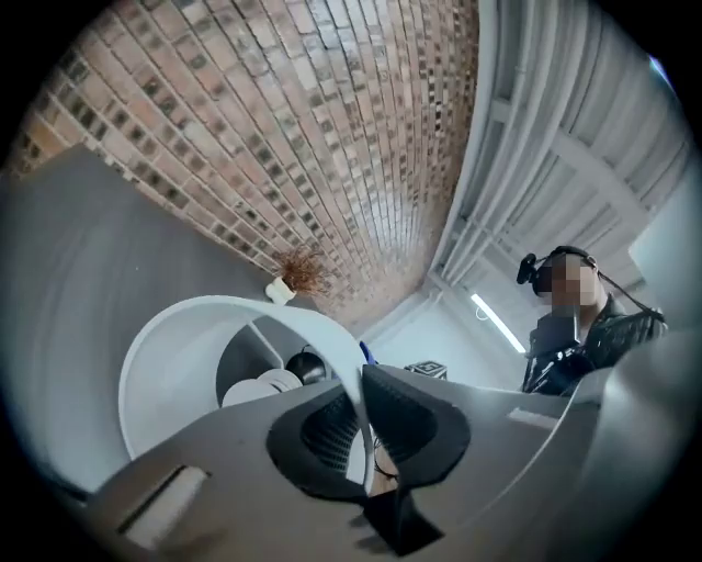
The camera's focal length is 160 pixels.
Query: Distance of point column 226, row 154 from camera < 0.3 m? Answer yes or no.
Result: no
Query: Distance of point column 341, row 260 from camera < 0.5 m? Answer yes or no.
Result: no
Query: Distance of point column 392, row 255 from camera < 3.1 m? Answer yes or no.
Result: yes
